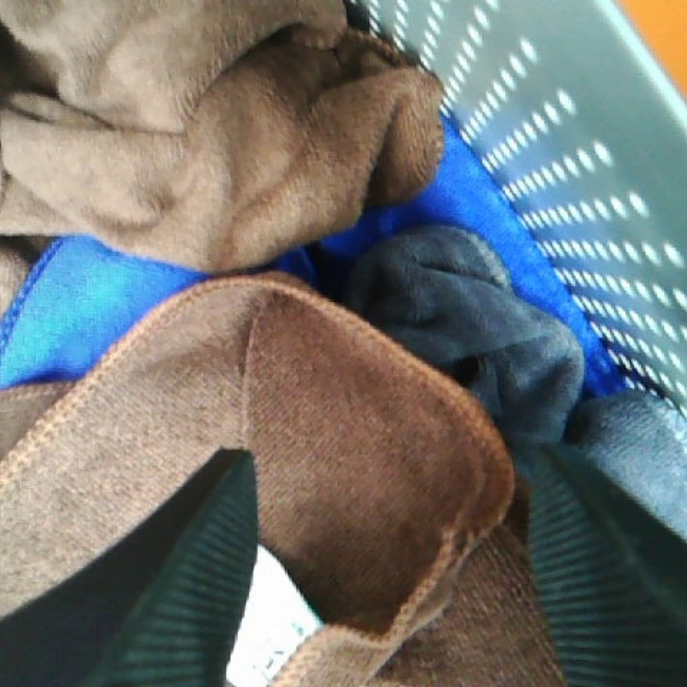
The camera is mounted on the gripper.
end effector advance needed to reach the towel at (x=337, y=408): 46 millimetres
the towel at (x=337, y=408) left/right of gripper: left
